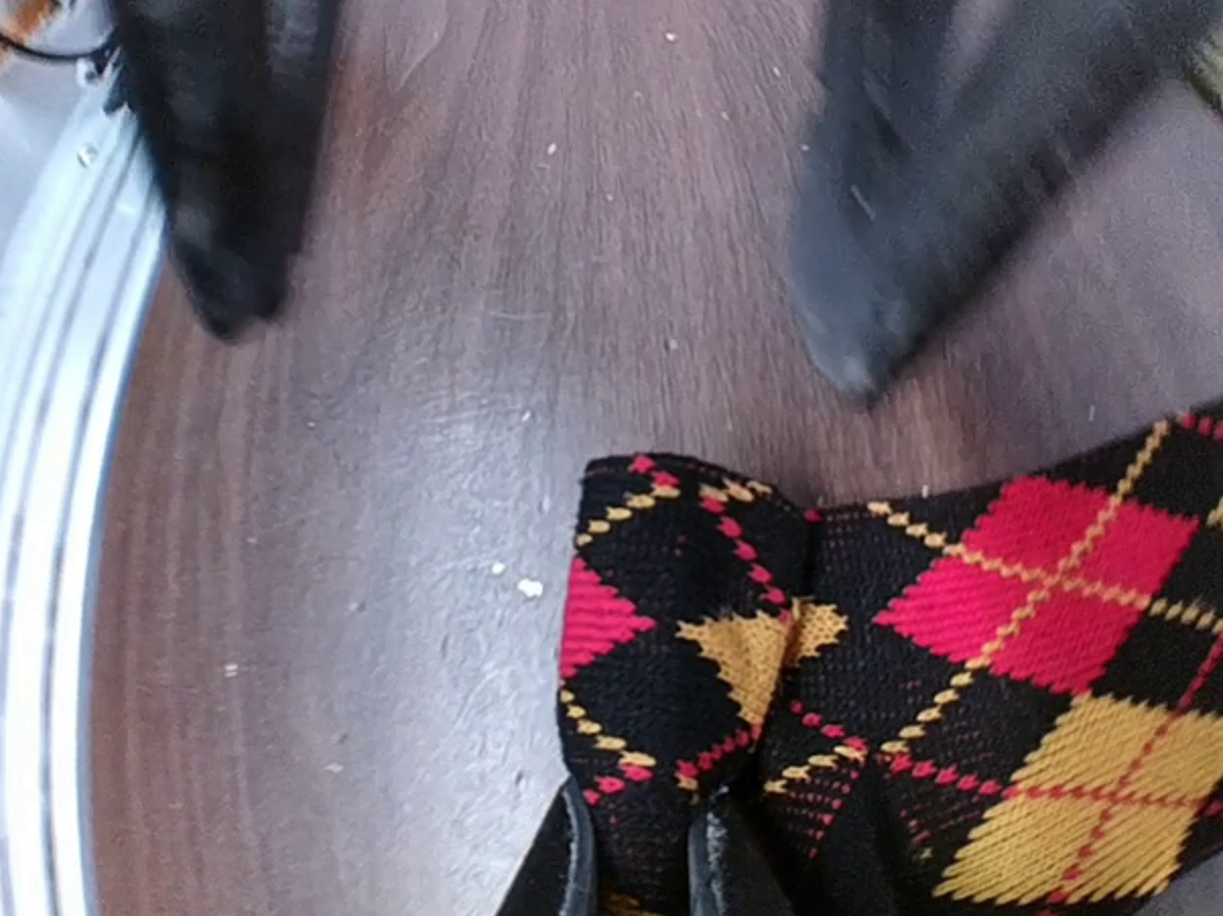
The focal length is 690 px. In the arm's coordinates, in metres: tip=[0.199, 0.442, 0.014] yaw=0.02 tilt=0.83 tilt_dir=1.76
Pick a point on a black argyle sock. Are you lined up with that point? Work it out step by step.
Black argyle sock: pixel (951, 648)
Going straight down, the gripper lands at: (654, 802)
Offset right in the image ~ 0.046 m
Offset up in the image ~ 0.021 m
Image right, in the arm's axes = (cos(yaw), sin(yaw)) = (cos(0.02), sin(0.02)) = (1.000, 0.020)
Image up, in the arm's axes = (-sin(yaw), cos(yaw)) = (-0.020, 1.000)
Move = offset right * image right + offset up * image up = 0.046 * (1.000, 0.020) + 0.021 * (-0.020, 1.000) = (0.046, 0.022) m
New position = tip + move = (0.199, 0.442) + (0.046, 0.022) = (0.245, 0.464) m
Distance to move = sqrt(0.046**2 + 0.022**2) = 0.051 m
Lined up (within 0.02 m)? 0.051 >= 0.02, so no
